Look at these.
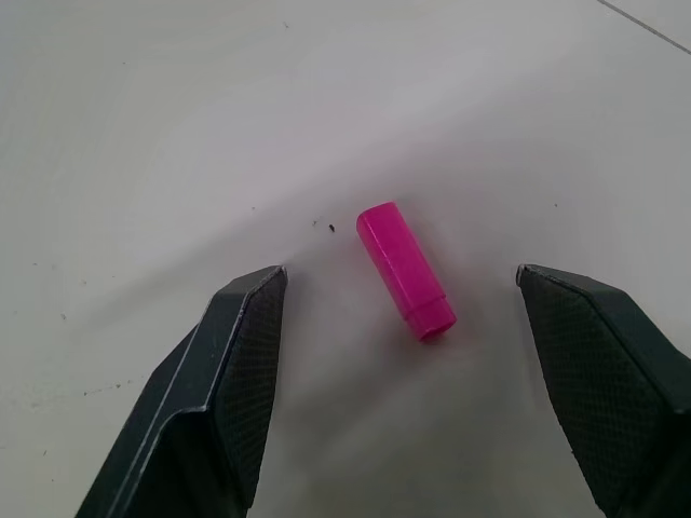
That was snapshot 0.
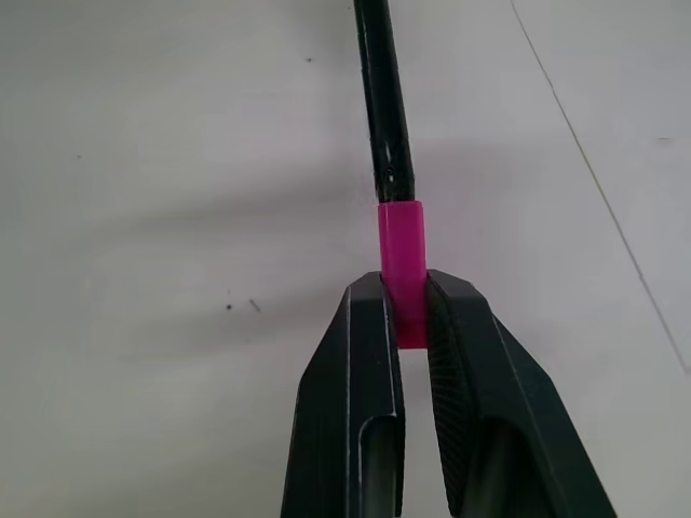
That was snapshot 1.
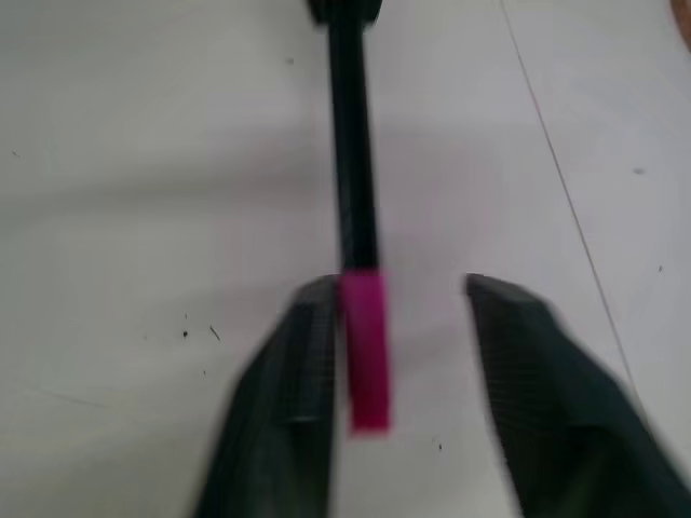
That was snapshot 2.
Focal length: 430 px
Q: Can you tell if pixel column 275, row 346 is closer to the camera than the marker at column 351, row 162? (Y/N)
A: Y
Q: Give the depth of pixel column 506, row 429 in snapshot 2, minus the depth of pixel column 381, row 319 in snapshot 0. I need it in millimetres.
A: -24 mm
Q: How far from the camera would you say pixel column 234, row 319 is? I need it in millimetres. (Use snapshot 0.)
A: 69 mm
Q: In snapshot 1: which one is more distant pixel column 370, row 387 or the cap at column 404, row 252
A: the cap at column 404, row 252
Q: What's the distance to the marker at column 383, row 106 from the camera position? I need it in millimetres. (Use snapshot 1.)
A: 94 mm
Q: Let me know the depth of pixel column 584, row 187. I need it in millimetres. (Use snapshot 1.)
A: 221 mm
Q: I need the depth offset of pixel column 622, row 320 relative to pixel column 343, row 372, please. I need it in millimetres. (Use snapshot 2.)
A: 118 mm
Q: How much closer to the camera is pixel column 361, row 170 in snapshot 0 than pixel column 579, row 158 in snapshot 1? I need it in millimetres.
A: 107 mm
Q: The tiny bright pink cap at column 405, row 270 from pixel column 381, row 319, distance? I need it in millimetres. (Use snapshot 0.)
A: 16 mm
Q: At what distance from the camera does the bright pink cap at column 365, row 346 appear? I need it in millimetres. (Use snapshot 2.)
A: 97 mm
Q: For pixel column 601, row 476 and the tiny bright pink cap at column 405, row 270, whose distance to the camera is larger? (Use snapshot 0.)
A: the tiny bright pink cap at column 405, row 270
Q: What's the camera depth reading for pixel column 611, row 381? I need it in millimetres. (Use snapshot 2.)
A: 66 mm
